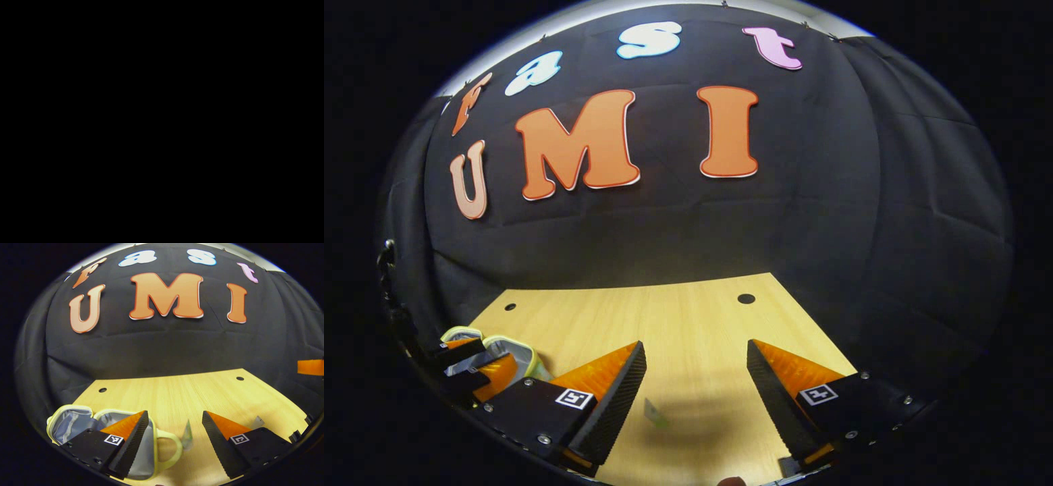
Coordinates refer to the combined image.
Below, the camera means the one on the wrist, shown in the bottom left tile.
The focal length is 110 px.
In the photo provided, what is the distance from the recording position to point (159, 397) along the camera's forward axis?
0.50 meters

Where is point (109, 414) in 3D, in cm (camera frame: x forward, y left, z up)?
(33.9, 20.7, -21.5)

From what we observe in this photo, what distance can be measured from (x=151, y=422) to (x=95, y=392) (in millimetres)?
492

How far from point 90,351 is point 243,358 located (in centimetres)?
105.6

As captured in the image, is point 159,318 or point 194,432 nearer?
point 194,432

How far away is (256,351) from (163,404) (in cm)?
77.5

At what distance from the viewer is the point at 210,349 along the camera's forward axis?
1.942 ft

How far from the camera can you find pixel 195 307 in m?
0.45

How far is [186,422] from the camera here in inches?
12.87

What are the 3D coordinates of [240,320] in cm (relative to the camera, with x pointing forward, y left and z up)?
(48.6, -47.0, 31.2)

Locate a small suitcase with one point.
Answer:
(76,421)

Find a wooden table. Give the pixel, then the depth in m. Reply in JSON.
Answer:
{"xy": [175, 391], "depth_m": 0.526}

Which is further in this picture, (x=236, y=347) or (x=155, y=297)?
(x=236, y=347)

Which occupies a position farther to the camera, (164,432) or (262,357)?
(262,357)

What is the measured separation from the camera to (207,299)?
0.43 metres

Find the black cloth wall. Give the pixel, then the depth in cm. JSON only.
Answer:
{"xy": [168, 347], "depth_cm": 58.5}

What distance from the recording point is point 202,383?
1.851 ft

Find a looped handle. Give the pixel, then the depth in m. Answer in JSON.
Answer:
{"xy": [172, 445], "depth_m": 0.228}

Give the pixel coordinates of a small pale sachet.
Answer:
[187,438]

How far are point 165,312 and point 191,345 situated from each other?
0.25 meters

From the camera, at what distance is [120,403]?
1.539ft

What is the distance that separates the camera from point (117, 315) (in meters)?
0.50
